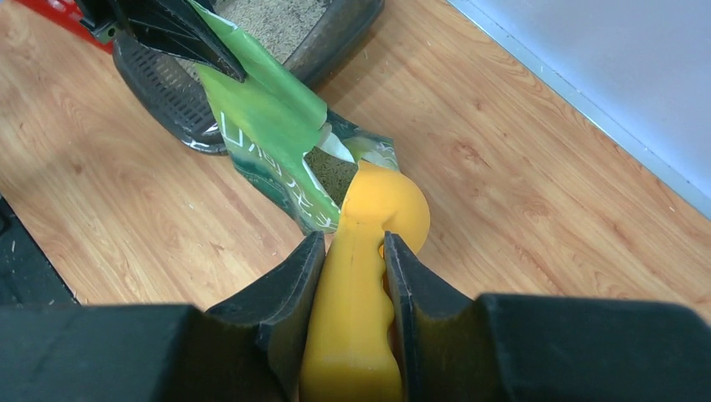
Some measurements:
Input: Report the depth value at pixel (279, 133).
Output: 284 millimetres
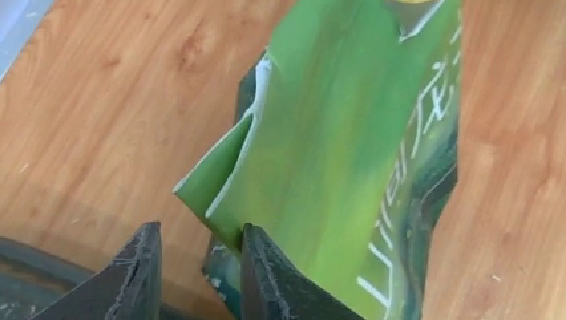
Input: Report the depth value at pixel (537, 73).
Output: 499 millimetres
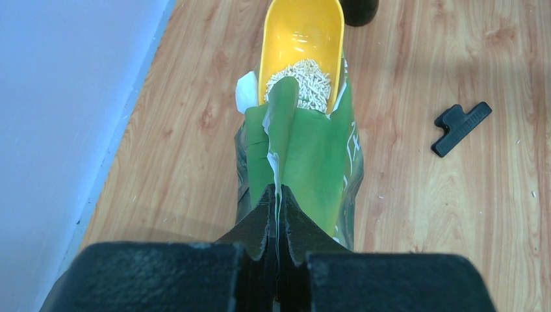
Input: Report the depth value at pixel (143, 215).
Output: 445 millimetres
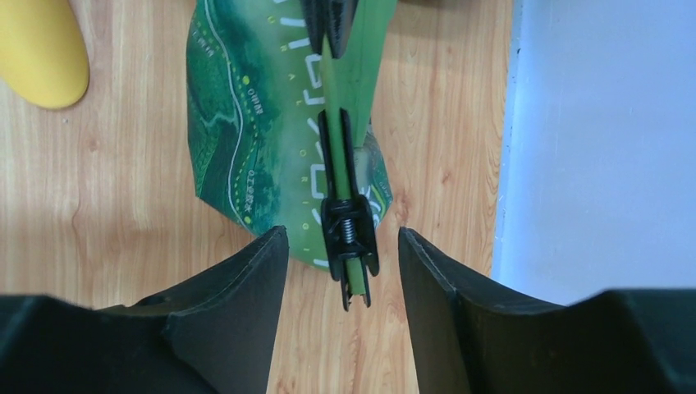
Input: Report the depth value at pixel (519, 25).
Output: 473 millimetres
